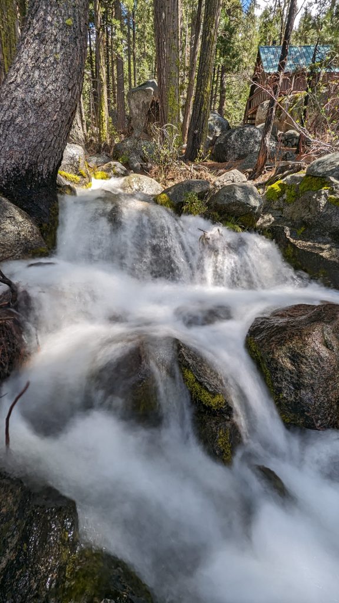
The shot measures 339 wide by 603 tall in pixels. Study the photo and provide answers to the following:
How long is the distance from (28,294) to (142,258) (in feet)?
7.56

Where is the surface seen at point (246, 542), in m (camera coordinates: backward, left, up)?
(-2.09, -0.53, -1.67)

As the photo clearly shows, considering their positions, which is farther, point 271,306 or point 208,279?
point 208,279

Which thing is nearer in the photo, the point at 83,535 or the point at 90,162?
the point at 83,535

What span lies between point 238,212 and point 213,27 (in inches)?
280

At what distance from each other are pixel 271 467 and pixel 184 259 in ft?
12.4

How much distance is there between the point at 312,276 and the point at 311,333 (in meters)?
2.94

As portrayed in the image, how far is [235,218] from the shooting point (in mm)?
6258

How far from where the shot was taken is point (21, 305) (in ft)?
11.3

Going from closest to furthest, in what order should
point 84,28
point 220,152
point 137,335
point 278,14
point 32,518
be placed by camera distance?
point 32,518
point 137,335
point 84,28
point 278,14
point 220,152

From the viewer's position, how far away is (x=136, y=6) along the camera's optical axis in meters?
20.8

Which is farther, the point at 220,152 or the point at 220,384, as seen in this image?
the point at 220,152

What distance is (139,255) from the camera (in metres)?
5.45

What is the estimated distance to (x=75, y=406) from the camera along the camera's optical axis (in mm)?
2795

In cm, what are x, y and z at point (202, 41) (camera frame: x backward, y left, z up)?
(-936, -101, 803)

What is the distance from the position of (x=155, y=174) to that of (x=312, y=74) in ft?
18.2

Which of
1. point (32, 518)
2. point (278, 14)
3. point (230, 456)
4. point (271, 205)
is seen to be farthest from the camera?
point (278, 14)

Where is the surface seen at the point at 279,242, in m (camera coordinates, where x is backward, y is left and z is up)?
(-6.18, -2.24, 1.21)

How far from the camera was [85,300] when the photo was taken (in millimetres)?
4195

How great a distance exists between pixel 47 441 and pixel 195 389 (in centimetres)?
130

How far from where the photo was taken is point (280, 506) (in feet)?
7.80

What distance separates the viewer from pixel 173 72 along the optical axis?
30.7ft

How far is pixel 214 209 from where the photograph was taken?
20.6 ft
